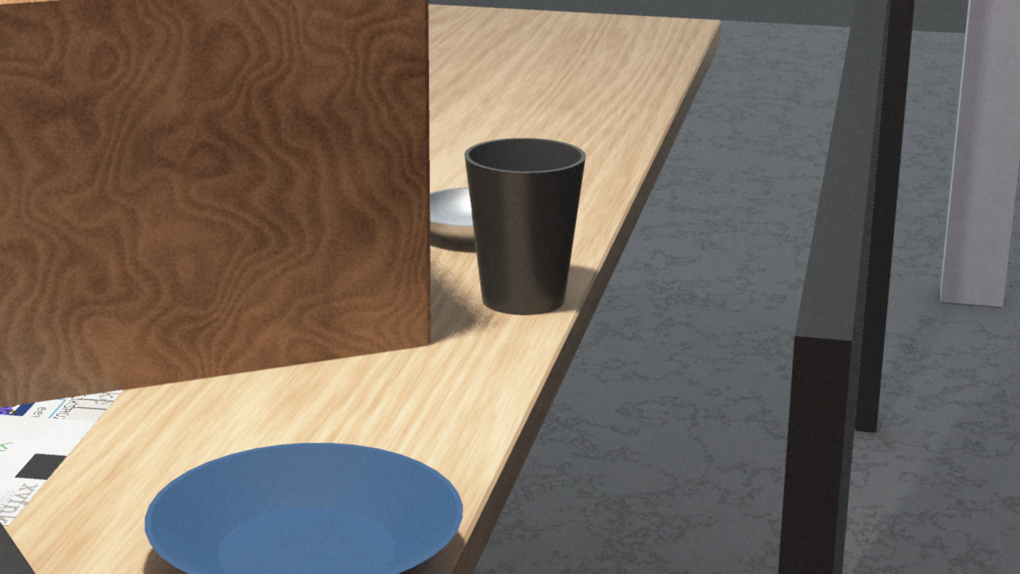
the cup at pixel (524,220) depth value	119 cm
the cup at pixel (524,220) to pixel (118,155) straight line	27 cm
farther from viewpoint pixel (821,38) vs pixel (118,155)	pixel (821,38)
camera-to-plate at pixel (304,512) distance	95 cm
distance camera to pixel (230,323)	111 cm
